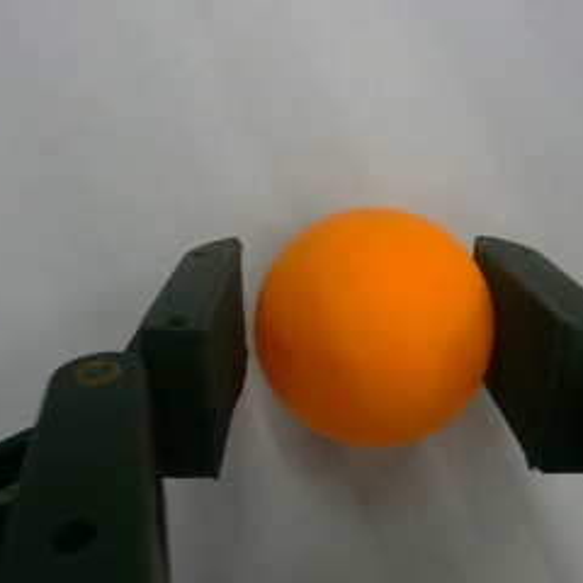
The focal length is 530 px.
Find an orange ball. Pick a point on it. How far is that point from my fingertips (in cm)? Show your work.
Where the fingertips would meet: pixel (361, 331), depth: about 11.2 cm
Orange ball: pixel (375, 302), depth: about 7.8 cm
Forward = object depth - fingertip depth = 7.8 - 11.2 = -3.4 cm
Right of the fingertips: about -0.1 cm
Down from the fingertips: about -0.7 cm
Total distance = sqrt(forward^2 + right^2 + down^2) = sqrt((-3.4)^2 + (-0.1)^2 + (-0.7)^2) = 3.5 cm
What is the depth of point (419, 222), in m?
0.087
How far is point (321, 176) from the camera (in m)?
0.113
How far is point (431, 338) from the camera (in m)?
0.078
